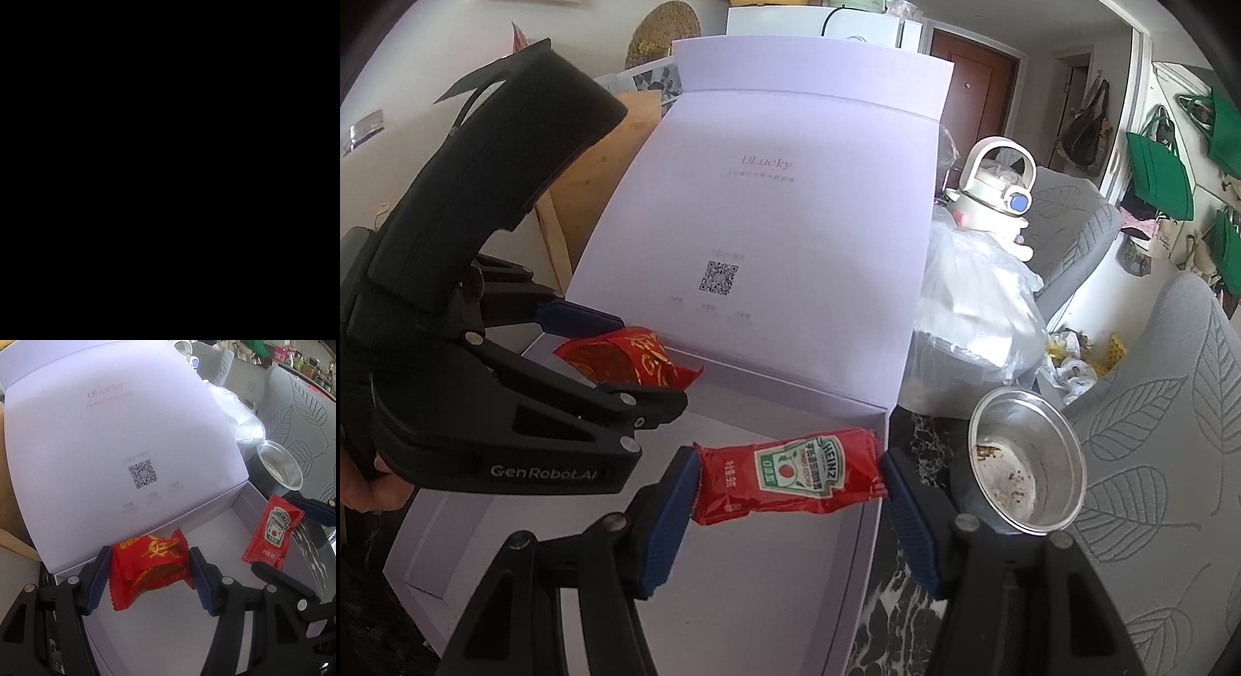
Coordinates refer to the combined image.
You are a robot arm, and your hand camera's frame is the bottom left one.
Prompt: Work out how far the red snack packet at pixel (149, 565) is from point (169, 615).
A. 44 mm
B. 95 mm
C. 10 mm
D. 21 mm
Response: B

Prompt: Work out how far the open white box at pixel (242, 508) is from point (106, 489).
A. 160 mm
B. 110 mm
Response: A

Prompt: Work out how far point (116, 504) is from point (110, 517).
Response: 11 mm.

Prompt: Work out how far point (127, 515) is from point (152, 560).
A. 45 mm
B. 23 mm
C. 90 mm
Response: A

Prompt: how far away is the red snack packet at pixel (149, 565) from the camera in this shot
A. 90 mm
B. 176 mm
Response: A

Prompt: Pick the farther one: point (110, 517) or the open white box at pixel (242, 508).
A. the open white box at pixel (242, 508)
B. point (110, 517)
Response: A

